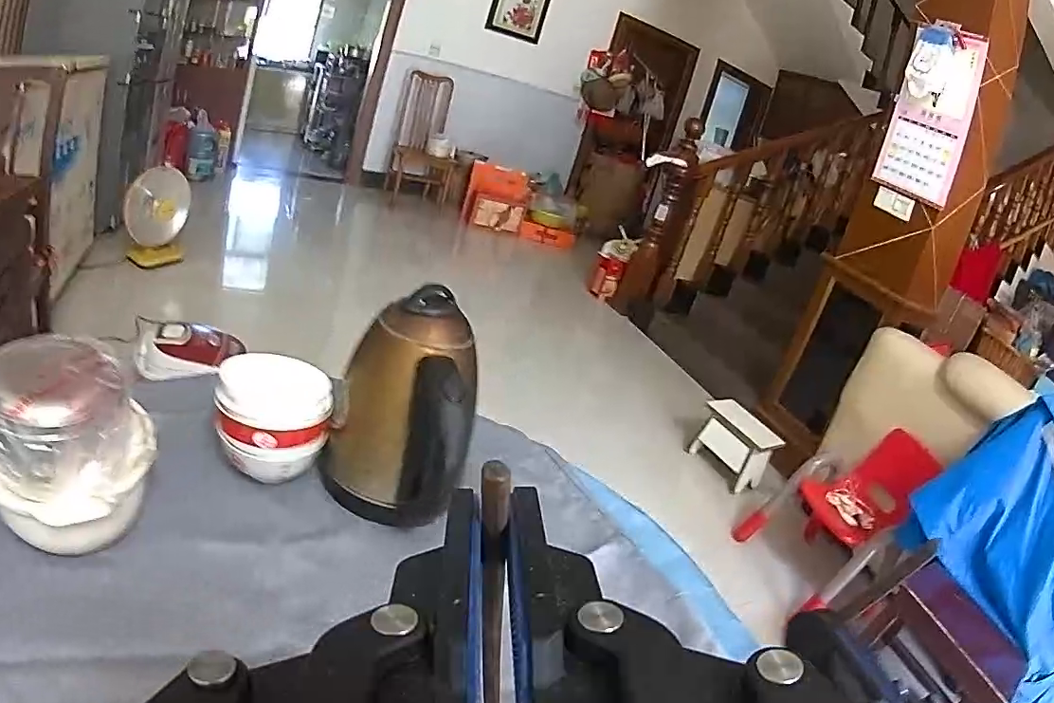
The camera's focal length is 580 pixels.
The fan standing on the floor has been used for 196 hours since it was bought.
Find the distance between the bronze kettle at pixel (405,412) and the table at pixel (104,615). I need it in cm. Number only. 32.9
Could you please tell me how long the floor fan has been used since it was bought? 196 hours
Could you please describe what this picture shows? A black gripper holds a thin stick over a cloth-covered table with a kettle, stacked bowls and an iron, in a home with a shiny tiled floor and a wooden-railed staircase.
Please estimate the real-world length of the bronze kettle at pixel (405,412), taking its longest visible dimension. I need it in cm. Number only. 24.8
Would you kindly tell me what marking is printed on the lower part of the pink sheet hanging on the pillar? A calendar grid of dates
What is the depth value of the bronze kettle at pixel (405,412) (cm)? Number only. 52.8
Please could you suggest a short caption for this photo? Gripper above a household table
